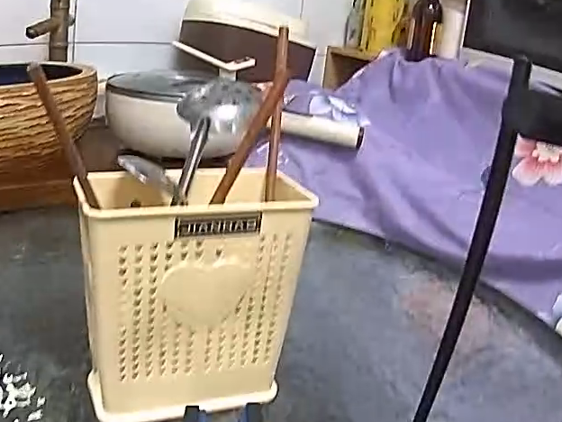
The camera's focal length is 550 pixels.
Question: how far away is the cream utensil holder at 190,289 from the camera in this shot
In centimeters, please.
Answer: Close to 33.5 centimeters.

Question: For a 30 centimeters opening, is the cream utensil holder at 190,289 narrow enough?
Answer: Yep.

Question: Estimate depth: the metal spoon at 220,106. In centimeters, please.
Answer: Close to 36.6 centimeters.

